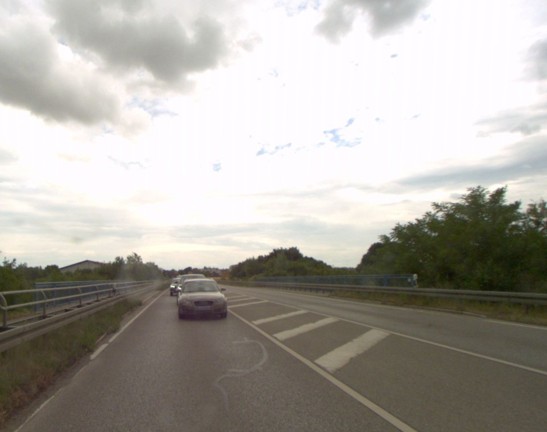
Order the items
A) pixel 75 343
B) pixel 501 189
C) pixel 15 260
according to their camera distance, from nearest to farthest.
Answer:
pixel 75 343, pixel 15 260, pixel 501 189

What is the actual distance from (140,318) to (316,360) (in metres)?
9.12

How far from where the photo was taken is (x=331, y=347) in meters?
8.56

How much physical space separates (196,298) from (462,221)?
492 inches

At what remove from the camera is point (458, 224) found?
1967 centimetres

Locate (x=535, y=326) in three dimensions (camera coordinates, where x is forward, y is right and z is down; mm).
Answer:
(11659, 6544, 3029)

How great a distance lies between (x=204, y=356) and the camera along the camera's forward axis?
730 cm

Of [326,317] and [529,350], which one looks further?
[326,317]

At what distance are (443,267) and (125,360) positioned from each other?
16644 mm

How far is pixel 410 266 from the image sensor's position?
20.1 m

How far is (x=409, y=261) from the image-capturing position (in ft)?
72.3

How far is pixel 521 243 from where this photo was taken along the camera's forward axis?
1648 cm

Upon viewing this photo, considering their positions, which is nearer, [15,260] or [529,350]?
[529,350]

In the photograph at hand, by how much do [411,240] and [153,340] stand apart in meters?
15.6

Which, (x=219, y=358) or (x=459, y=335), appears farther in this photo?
(x=459, y=335)

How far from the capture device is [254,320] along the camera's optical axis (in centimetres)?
1332

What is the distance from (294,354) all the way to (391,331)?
4141 millimetres

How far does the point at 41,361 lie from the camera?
5453mm

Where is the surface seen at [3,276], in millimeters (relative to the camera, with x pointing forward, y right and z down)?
(12534, -10485, 2152)

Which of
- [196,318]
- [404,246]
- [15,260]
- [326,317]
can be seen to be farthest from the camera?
[404,246]

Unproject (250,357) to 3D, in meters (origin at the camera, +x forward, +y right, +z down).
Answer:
(7.40, -0.48, 2.82)

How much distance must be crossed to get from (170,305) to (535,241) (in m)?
16.6

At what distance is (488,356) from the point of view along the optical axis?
7929mm
